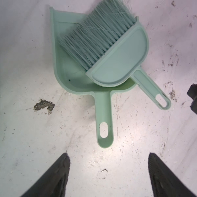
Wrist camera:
How far forward along the tool axis does the dustpan located at (x=64, y=71) sit relative to the gripper's fingertips? Tell me briefly.
Approx. 5.0 inches.

How far are the fingers' ends from the brush located at (x=119, y=56)? Tell me briefly.
Close to 5.8 inches.

In the eye-in-hand camera, how far vertically is the dustpan located at (x=64, y=71) from the gripper's approach line? Tell me briefly.
About 1.5 inches up.

need to line the fingers up with the dustpan located at (x=64, y=71), which way, left or right? Tell me briefly.
My answer: left.

